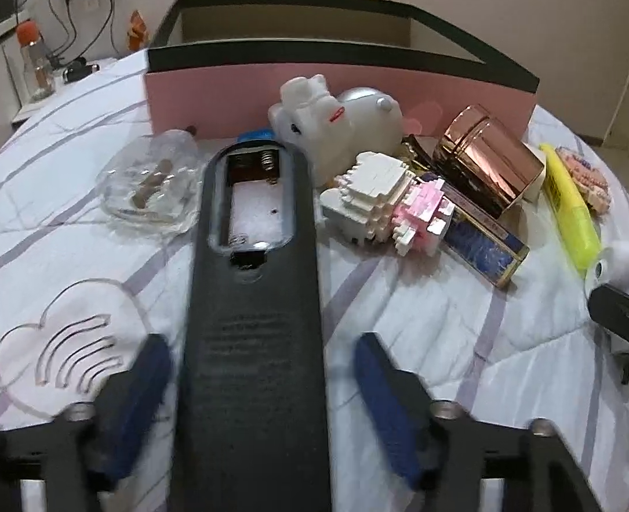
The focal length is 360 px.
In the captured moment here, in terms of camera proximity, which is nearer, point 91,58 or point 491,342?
point 491,342

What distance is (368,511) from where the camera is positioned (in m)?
0.082

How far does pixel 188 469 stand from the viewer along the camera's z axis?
76 mm

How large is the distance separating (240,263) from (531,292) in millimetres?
132

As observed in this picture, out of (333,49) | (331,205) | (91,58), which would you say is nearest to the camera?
(331,205)

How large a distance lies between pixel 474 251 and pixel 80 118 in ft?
0.843

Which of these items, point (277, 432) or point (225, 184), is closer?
point (277, 432)

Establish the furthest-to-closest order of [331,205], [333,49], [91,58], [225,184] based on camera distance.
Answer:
[91,58] → [333,49] → [331,205] → [225,184]

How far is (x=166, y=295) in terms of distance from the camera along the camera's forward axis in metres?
0.120

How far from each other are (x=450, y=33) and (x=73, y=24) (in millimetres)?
1224

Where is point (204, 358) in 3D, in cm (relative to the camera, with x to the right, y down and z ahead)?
(-3.0, 2.9, 9.3)

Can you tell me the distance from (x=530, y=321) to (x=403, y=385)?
0.280 ft

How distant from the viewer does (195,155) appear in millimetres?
173

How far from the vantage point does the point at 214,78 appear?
165mm

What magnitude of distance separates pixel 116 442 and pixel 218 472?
0.028m

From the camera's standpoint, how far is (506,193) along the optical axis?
15.7 cm

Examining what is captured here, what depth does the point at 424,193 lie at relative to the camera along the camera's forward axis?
0.141m

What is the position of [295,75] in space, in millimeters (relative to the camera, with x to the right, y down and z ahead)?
(-7, -97, 175)

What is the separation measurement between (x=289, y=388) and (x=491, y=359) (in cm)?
8.0

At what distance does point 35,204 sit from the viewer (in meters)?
0.140

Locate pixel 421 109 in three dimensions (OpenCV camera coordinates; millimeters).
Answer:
(71, -92, 209)

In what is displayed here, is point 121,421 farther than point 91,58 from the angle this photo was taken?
No

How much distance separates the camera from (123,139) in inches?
7.24
